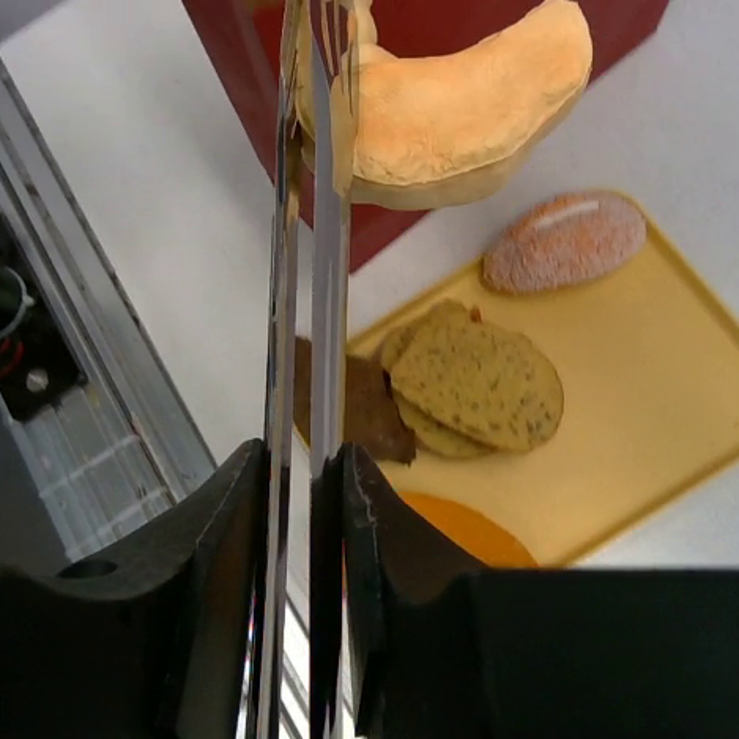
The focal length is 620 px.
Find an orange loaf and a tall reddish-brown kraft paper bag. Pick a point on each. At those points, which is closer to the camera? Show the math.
Orange loaf: pixel (572, 240), depth ≈ 42.0 cm
Tall reddish-brown kraft paper bag: pixel (426, 35), depth ≈ 31.6 cm
Compare the depths: 31.6 < 42.0
Closer: tall reddish-brown kraft paper bag
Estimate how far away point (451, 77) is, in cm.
16.3
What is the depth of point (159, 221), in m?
0.536
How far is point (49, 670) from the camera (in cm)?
4.6
